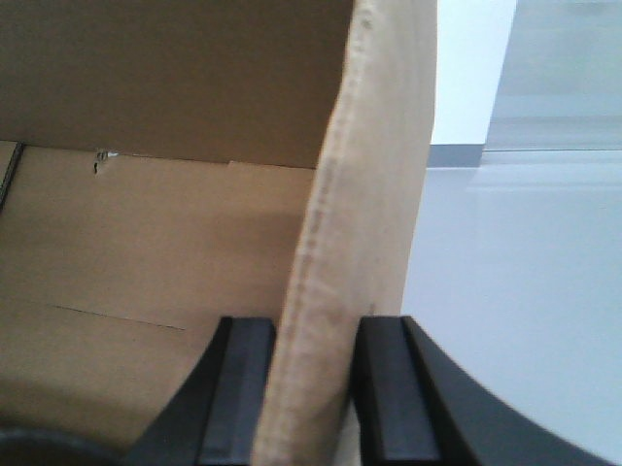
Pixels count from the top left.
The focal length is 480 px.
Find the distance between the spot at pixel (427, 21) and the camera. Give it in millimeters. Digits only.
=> 161
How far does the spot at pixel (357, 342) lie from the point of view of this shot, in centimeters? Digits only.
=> 9.9
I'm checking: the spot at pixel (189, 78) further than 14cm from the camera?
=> Yes
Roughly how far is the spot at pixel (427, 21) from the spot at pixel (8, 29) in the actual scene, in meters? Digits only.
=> 0.202
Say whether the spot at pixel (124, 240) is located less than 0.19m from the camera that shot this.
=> No
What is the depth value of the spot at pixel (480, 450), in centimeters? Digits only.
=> 6.1
